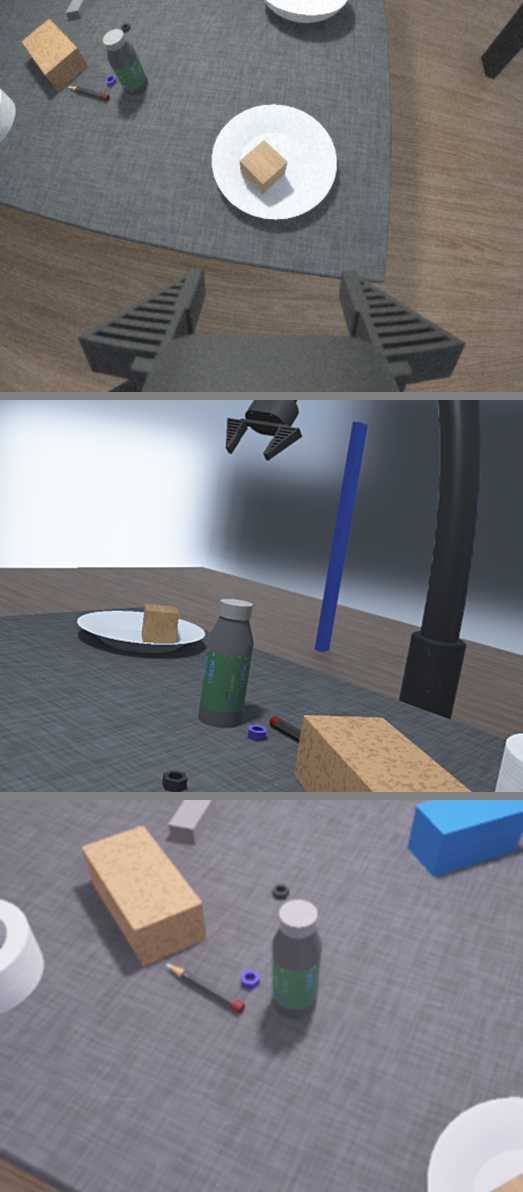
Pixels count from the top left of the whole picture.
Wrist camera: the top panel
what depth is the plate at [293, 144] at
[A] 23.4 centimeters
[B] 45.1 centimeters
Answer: [B] 45.1 centimeters
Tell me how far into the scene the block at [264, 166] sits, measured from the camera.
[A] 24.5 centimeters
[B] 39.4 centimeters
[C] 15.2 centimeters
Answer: [B] 39.4 centimeters
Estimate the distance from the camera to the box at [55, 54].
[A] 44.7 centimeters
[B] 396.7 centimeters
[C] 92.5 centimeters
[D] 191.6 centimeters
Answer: [A] 44.7 centimeters
